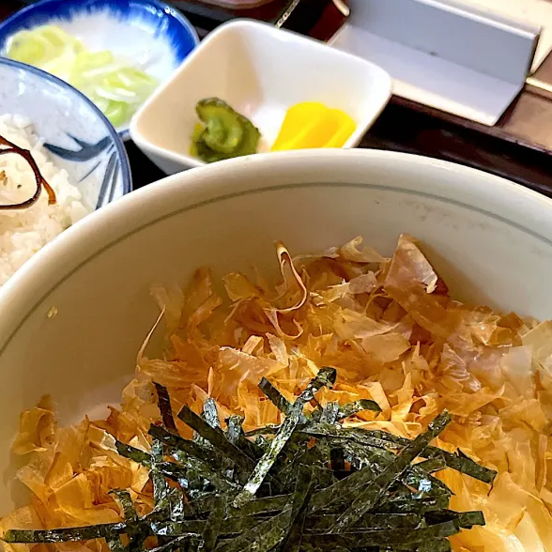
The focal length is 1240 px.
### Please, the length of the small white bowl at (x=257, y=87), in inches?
Roughly 4 inches.

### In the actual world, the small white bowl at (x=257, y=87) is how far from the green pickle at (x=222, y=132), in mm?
Roughly 40 millimetres.

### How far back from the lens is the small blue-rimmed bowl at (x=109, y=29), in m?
Roughly 0.55 metres.

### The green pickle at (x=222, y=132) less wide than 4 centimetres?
Yes.

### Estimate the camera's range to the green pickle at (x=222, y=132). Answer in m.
Roughly 0.49 metres.

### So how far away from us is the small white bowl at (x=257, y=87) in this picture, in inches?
Roughly 20 inches.

